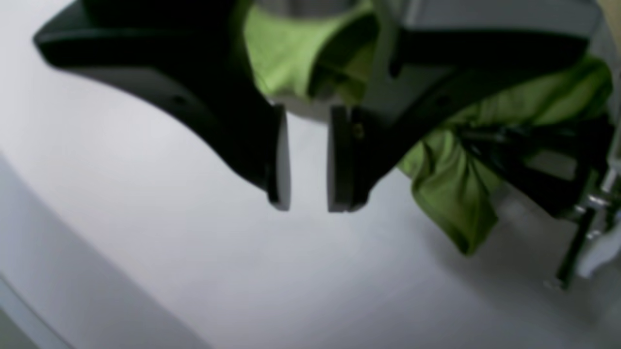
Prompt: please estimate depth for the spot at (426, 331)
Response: roughly 33.3 centimetres

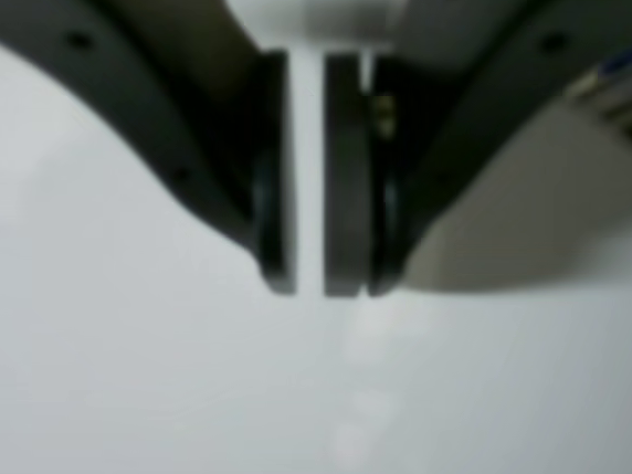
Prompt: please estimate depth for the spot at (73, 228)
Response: roughly 13.7 centimetres

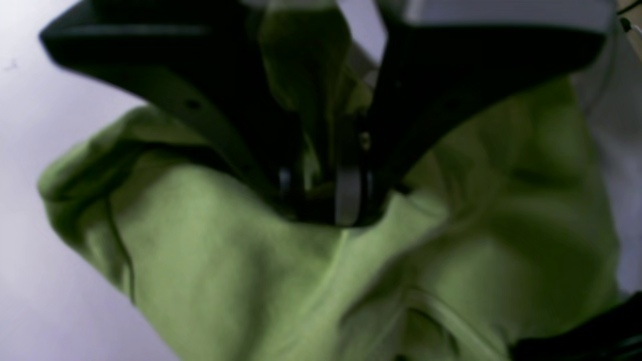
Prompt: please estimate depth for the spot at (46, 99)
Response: roughly 11.2 centimetres

